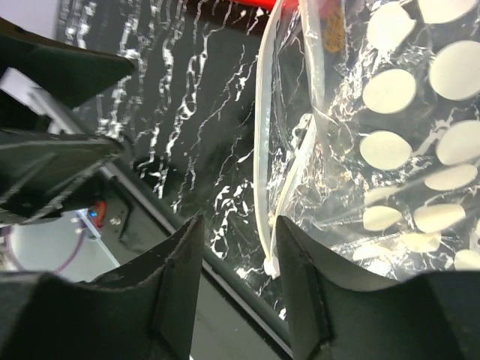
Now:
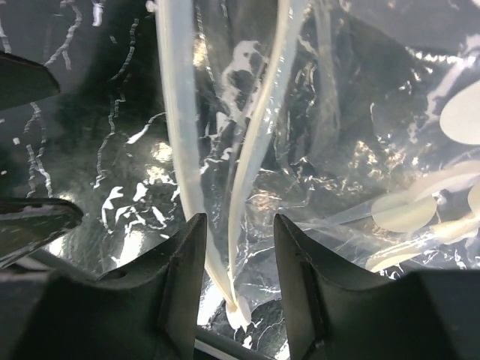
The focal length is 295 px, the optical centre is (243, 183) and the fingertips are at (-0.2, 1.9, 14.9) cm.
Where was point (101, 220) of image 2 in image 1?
[214, 205]
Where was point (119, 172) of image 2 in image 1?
[230, 178]
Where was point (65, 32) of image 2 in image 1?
[222, 103]
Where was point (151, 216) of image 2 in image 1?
[240, 207]
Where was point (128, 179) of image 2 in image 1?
[233, 182]
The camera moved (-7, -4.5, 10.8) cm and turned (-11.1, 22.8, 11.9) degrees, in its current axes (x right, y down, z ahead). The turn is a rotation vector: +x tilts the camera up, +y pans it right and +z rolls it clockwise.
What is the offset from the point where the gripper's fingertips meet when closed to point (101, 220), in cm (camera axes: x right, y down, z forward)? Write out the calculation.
In image 1: (214, 205)
Lens distortion: small
Corrected for the turn = (214, 205) rotated by (11.1, -22.8, -11.9) degrees = (84, 166)
Disparity in y = 166 - 220 = -54 px
Pixels from centre = 166 - 183 = -17 px
Depth = (focal length * move down - pixels from centre * move ahead) / disparity = (295 * (-4.5) - (-17) * 10.8) / (-54) = (-1327.5 - (-183.6)) / (-54) = -1143.9 / (-54) = 21.2 cm
Right of the camera = (x - centre x) * depth / focal length = (101 - 243) * 21.2 / 295 = -10.2 cm
Down from the camera = (y - centre y) * depth / focal length = (220 - 183) * 21.2 / 295 = 2.7 cm
From the fingertips = (right, down, depth) - fingertips = (-10.2, 2.7, 21.2) - (-0.2, 1.9, 14.9) = (-10.0, 0.8, 6.3) cm
Between the fingers? no
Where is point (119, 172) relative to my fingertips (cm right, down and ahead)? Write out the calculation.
In image 1: (230, 178)
Lens distortion: small
Corrected for the turn = (230, 178) rotated by (11.1, -22.8, -11.9) degrees = (95, 132)
Disparity in y = 132 - 172 = -40 px
Pixels from centre = 132 - 183 = -51 px
Depth = (focal length * move down - pixels from centre * move ahead) / disparity = (295 * (-4.5) - (-51) * 10.8) / (-40) = (-1327.5 - (-550.8)) / (-40) = -776.7 / (-40) = 19.4 cm
Right of the camera = (x - centre x) * depth / focal length = (119 - 243) * 19.4 / 295 = -8.2 cm
Down from the camera = (y - centre y) * depth / focal length = (172 - 183) * 19.4 / 295 = -0.7 cm
From the fingertips = (right, down, depth) - fingertips = (-8.2, -0.7, 19.4) - (-0.2, 1.9, 14.9) = (-8.0, -2.6, 4.5) cm
Between the fingers? no
